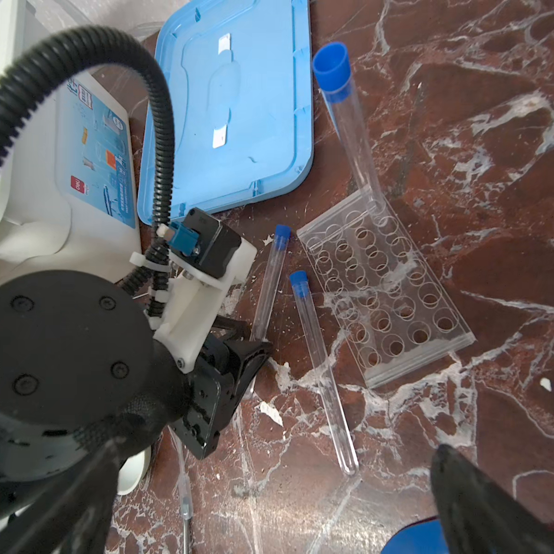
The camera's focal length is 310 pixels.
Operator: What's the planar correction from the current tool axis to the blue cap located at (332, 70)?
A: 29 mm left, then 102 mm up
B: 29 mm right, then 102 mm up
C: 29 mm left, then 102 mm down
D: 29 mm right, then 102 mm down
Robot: B
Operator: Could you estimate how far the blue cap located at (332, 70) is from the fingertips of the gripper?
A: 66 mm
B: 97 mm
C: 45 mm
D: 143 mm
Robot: D
